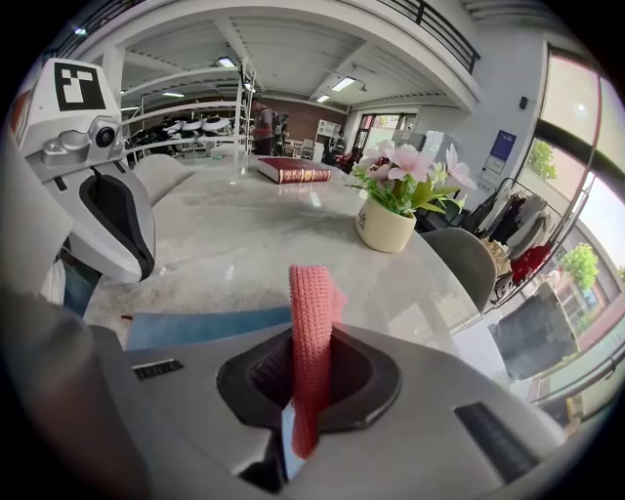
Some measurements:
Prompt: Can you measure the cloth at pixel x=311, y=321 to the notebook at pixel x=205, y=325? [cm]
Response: ~11 centimetres

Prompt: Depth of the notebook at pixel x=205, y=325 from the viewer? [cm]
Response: Estimated at 11 centimetres.

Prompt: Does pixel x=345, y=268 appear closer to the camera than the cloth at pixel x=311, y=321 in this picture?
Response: no

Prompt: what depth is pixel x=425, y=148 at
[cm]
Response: Roughly 204 centimetres.

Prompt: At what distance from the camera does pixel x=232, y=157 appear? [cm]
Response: It's roughly 62 centimetres from the lens.

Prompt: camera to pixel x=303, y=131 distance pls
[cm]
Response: Roughly 480 centimetres.

